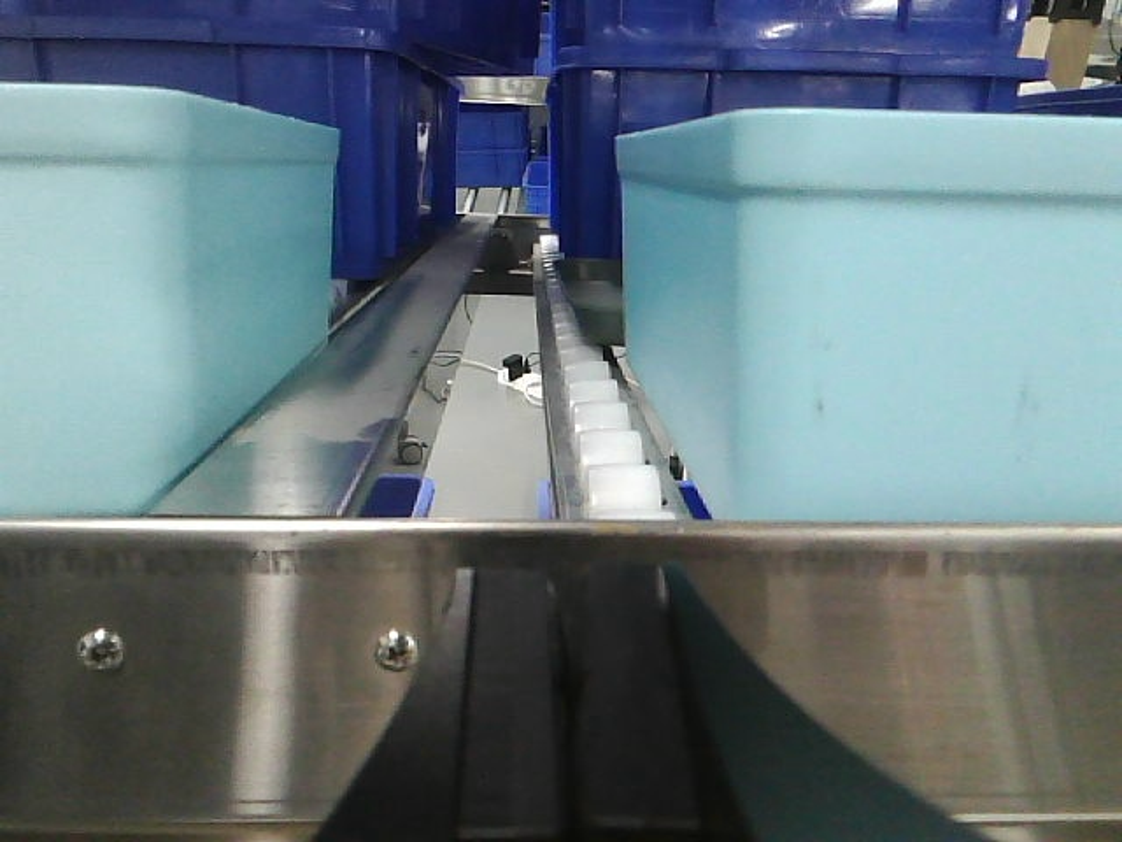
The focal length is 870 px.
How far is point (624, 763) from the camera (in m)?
0.077
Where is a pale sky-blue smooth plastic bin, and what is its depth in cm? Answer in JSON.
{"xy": [165, 214], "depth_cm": 24.3}
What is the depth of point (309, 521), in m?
0.209
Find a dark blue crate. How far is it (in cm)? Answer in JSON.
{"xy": [391, 109], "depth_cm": 63.0}
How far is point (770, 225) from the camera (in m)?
0.225
